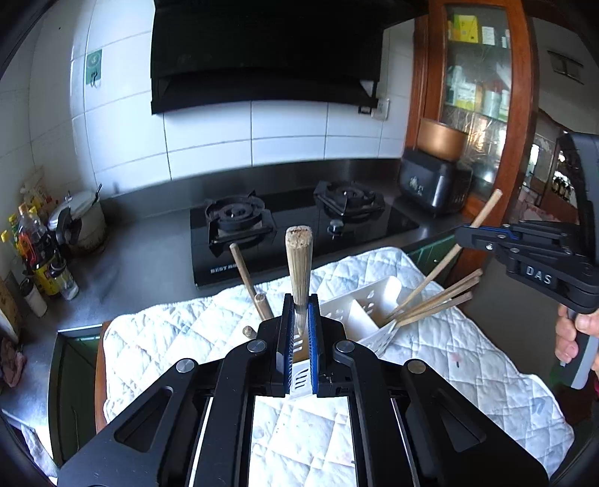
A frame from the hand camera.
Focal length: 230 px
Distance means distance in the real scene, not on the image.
distance between the point at column 254, row 81 and the point at column 291, row 106: 0.20 meters
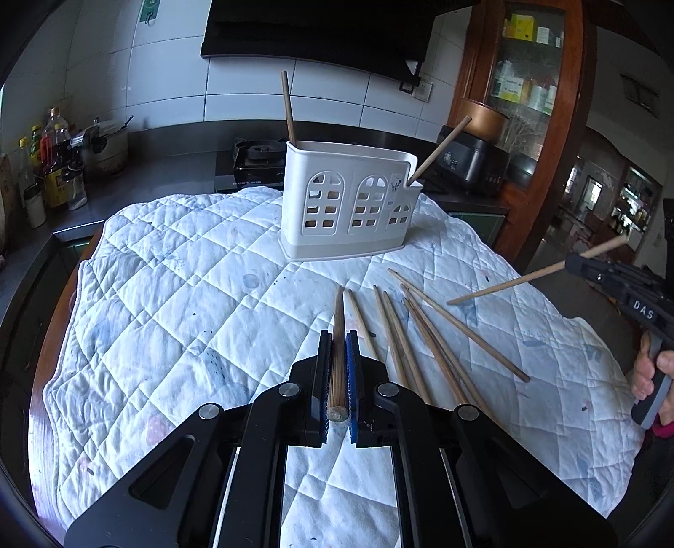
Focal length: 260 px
distance between the point at column 428, row 307 and the point at column 393, row 194: 0.15 meters
